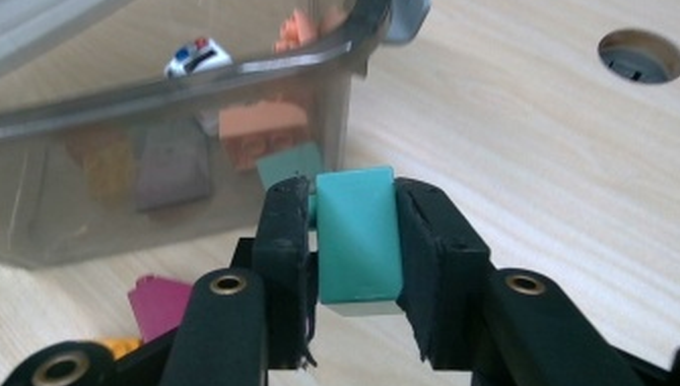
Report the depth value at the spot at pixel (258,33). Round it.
13 in

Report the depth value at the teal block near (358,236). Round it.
4 in

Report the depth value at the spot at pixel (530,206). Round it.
10 in

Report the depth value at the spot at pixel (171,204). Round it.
8 in

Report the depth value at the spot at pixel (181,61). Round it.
10 in

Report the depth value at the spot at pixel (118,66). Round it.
12 in

